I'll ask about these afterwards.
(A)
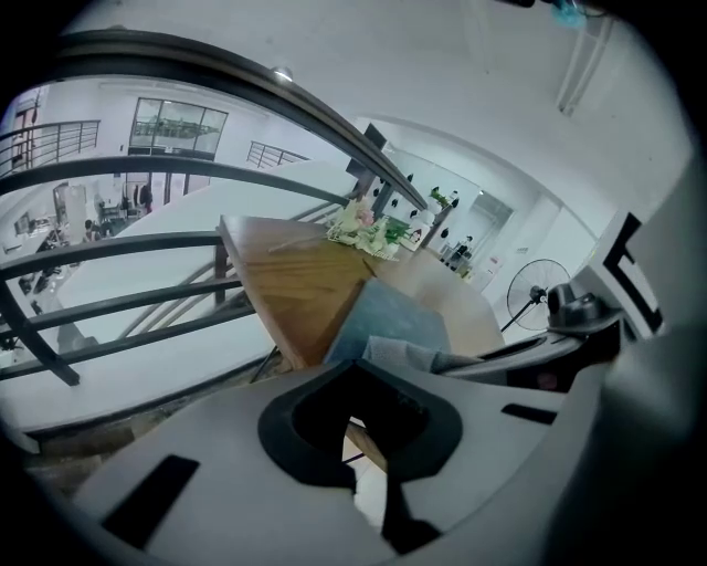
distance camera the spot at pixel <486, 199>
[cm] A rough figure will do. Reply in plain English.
Estimated at 304 centimeters.
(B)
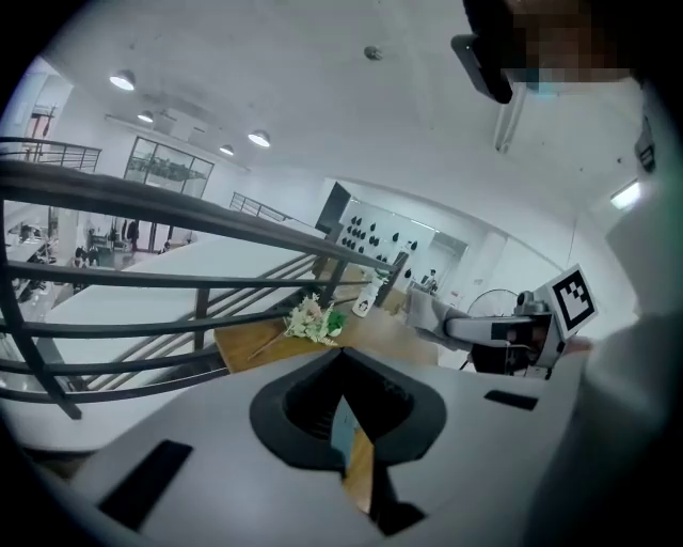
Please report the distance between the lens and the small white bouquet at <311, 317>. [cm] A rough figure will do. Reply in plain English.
It's 53 centimeters away.
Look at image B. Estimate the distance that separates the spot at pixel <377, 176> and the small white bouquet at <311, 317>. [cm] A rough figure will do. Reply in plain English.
Around 279 centimeters, point to point.
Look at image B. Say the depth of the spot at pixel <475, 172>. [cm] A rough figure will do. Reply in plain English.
I'd say 176 centimeters.
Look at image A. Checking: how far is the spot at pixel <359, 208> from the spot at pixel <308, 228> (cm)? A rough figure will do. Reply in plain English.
The distance is about 13 centimeters.
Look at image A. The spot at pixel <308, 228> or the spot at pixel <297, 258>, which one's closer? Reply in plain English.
Should be the spot at pixel <297, 258>.
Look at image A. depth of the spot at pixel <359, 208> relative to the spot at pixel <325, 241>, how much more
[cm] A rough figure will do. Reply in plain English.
Roughly 5 centimeters.
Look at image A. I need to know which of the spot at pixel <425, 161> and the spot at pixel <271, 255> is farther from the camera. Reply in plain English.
The spot at pixel <425, 161> is the farther one.
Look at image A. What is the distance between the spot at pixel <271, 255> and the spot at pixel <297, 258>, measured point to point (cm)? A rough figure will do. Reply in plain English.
Around 4 centimeters, point to point.
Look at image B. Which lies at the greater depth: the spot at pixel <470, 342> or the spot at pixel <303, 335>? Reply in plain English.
My answer is the spot at pixel <303, 335>.
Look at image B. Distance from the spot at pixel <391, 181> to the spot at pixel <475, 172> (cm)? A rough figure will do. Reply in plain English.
roughly 135 centimeters
